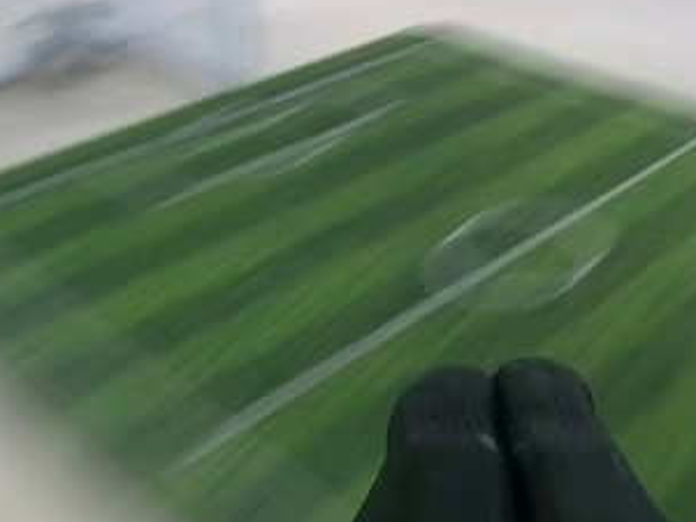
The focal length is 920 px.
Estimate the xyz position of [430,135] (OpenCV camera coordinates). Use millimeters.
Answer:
(23, -34, 256)

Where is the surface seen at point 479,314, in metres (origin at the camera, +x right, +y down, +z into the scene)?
(0.027, 0.011, 0.188)

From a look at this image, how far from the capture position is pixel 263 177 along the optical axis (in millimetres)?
236

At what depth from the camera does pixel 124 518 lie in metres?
0.139

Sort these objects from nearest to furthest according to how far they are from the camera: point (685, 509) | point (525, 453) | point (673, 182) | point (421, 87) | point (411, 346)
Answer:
point (525, 453) → point (685, 509) → point (411, 346) → point (673, 182) → point (421, 87)

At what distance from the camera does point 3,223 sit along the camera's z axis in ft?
0.728

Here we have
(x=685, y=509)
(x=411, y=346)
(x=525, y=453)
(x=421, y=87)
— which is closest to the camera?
(x=525, y=453)

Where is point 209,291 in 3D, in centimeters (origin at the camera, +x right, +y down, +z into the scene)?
(-2.9, 0.7, 19.6)

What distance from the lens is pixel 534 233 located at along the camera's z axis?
8.45 inches

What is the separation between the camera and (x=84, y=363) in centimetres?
17.5

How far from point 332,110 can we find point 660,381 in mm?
139

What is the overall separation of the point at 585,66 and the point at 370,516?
10.20 inches

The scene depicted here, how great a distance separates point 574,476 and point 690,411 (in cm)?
9.8

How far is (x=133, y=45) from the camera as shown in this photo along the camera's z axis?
323 millimetres

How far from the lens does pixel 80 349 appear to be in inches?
7.07

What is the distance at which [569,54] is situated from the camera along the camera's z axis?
12.35 inches

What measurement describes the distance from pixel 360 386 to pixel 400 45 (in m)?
0.182

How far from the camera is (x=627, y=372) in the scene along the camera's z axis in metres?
0.169

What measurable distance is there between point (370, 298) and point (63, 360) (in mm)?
62

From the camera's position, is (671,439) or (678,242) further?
(678,242)

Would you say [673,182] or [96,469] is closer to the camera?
[96,469]

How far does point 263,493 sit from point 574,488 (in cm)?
8.2

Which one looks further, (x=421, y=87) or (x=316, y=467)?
(x=421, y=87)
